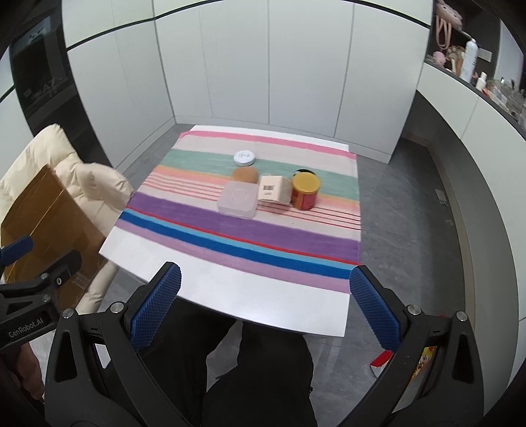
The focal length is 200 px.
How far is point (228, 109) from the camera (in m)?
1.39
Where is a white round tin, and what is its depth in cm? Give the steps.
Pixel: (244, 158)
Endpoints: (233, 158), (255, 158)
Size in the image = 255 - 233 = 22 px
Actual size ≈ 5.9 cm
Depth = focal length · actual size / size in the image = 200 · 5.9 / 22 = 53.6 cm
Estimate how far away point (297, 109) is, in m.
1.22
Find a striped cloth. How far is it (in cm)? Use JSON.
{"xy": [204, 227], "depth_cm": 41.0}
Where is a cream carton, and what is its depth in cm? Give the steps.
Pixel: (272, 191)
Endpoints: (258, 186), (291, 192)
Size in the image = √((291 - 258)² + (192 - 186)²) = 34 px
Actual size ≈ 6.8 cm
Depth = focal length · actual size / size in the image = 200 · 6.8 / 34 = 40.0 cm
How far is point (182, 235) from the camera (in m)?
0.40
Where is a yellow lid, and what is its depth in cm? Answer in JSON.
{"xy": [306, 181], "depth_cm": 40.2}
